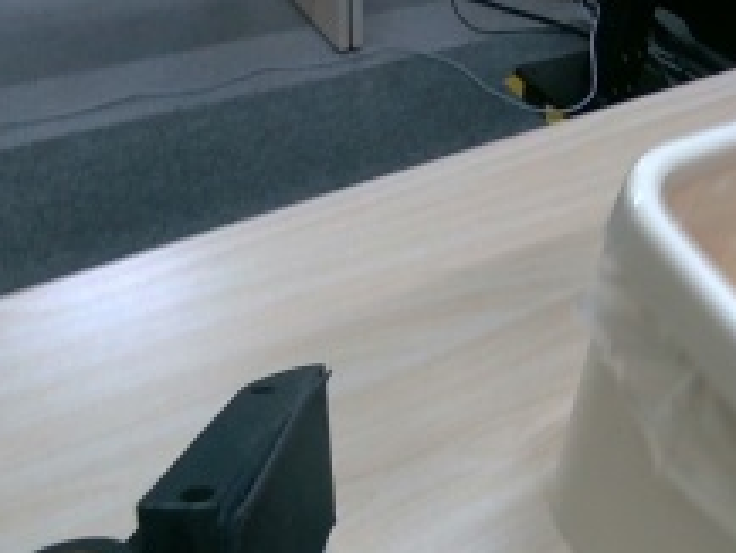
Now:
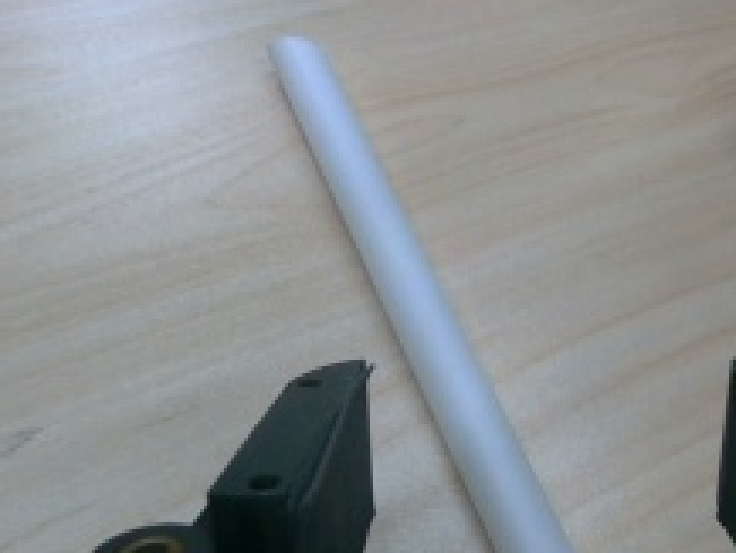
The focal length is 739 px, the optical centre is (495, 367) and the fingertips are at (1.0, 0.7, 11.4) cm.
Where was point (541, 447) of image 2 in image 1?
out of view
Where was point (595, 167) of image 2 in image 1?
[458, 519]
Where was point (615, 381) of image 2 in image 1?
out of view
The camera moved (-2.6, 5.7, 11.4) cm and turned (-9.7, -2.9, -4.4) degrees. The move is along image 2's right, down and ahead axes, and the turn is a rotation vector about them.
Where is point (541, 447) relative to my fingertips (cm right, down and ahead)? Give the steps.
Same point in image 1: out of view, so can't triangulate
Depth: about 14.2 cm
Right of the camera = (x - centre x) * depth / focal length = (541 - 495) * 14.2 / 739 = 0.9 cm
Down from the camera = (y - centre y) * depth / focal length = (447 - 367) * 14.2 / 739 = 1.5 cm
From the fingertips = (right, down, depth) - fingertips = (0.9, 1.5, 14.2) - (1.0, 0.7, 11.4) = (-0.1, 0.8, 2.8) cm
Would the fingertips close on that exact spot? no
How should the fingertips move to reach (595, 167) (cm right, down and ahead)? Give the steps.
Same point in image 1: (458, 519)
Lens distortion: small
Without the rotation = (458, 519) rotated by (9.7, 2.9, 4.4) degrees = (489, 390)
Disparity in y = 390 - 167 = 223 px
Pixels from centre = 390 - 367 = 23 px
Depth = (focal length * move down - pixels from centre * move ahead) / disparity = (739 * 5.7 - 23 * 11.4) / 223 = (4212.3 - 262.2) / 223 = 3950.1 / 223 = 17.7 cm
Right of the camera = (x - centre x) * depth / focal length = (595 - 495) * 17.7 / 739 = 2.4 cm
Down from the camera = (y - centre y) * depth / focal length = (167 - 367) * 17.7 / 739 = -4.8 cm
From the fingertips = (right, down, depth) - fingertips = (2.4, -4.8, 17.7) - (1.0, 0.7, 11.4) = (1.4, -5.5, 6.3) cm
Would the fingertips close on that exact spot? no
